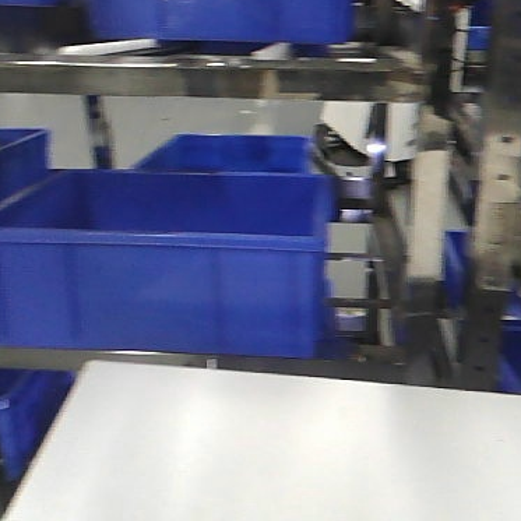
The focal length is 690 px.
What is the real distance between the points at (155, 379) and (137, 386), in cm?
2.2
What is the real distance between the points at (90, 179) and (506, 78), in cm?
74.2
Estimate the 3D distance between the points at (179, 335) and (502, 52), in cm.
54.1
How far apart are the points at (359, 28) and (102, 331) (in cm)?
85.9
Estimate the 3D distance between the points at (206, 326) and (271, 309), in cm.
9.2
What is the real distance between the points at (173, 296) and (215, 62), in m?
0.31
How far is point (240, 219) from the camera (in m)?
1.20
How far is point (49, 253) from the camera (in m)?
0.90
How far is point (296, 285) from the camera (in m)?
0.89
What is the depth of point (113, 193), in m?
1.20
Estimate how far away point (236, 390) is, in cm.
79.4
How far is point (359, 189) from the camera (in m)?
1.64
